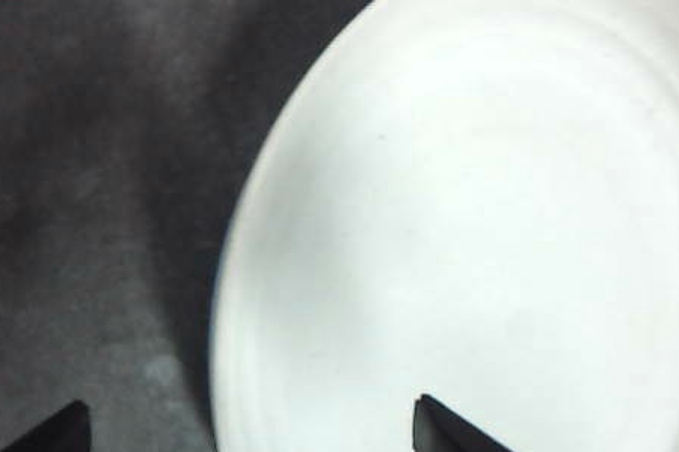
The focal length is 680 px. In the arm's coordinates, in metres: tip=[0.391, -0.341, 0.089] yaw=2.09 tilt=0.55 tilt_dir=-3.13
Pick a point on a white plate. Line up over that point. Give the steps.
White plate: pixel (479, 219)
Spot straight below the gripper: (217, 401)
Error right in the picture ≈ 0.084 m
Error up in the picture ≈ 0.049 m
Picture right, in the arm's axes = (cos(yaw), sin(yaw)) = (cos(2.09), sin(2.09)) = (-0.496, 0.868)
Picture up, in the arm's axes = (-sin(yaw), cos(yaw)) = (-0.868, -0.496)
Move = error right * picture right + error up * picture up = 0.084 * (-0.496, 0.868) + 0.049 * (-0.868, -0.496) = (-0.084, 0.049) m
New position = tip + move = (0.391, -0.341) + (-0.084, 0.049) = (0.307, -0.292) m
Distance to move = sqrt((-0.084)^2 + 0.049^2) = 0.097 m
Lined up already (within 0.02 m)? 0.097 >= 0.02, so no
